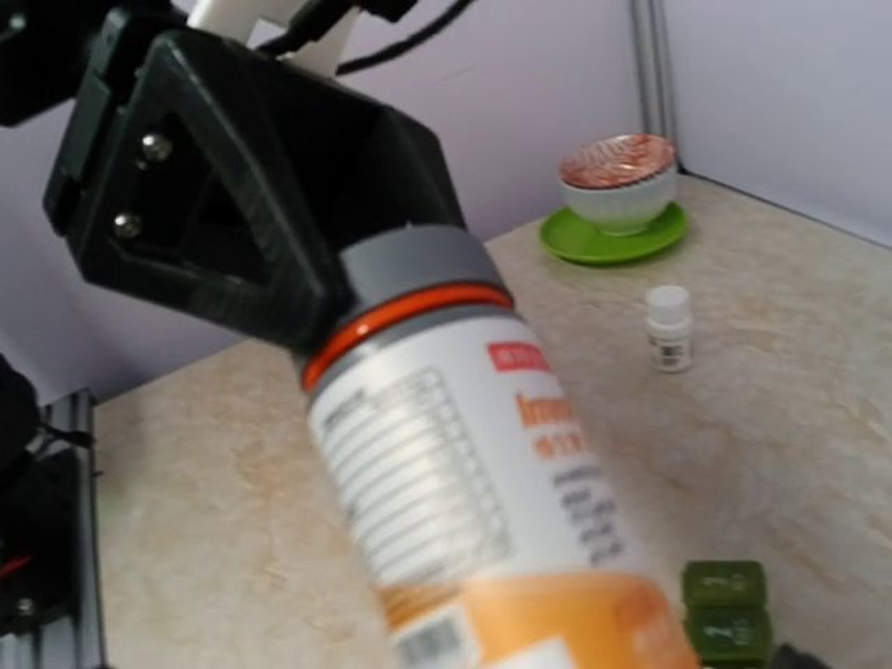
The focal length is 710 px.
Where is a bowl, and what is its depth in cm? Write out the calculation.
Pixel: (620, 212)
Endpoints: (575, 211), (677, 195)
Size in pixels = √((677 - 575)² + (211 - 195)²) = 103 px
True size ≈ 10.5 cm
Depth = focal length · true size / size in pixels = 710 · 10.5 / 103 = 72.4 cm
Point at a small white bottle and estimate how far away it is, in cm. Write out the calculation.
Pixel: (671, 319)
Endpoints: (669, 286), (669, 372)
Size in pixels = 372 - 286 = 86 px
True size ≈ 6.4 cm
Depth = focal length · true size / size in pixels = 710 · 6.4 / 86 = 52.8 cm
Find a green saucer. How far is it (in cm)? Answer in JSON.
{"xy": [572, 237], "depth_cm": 72.5}
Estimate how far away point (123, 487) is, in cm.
54.1
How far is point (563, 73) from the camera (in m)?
0.803
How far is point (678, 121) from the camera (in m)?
0.857
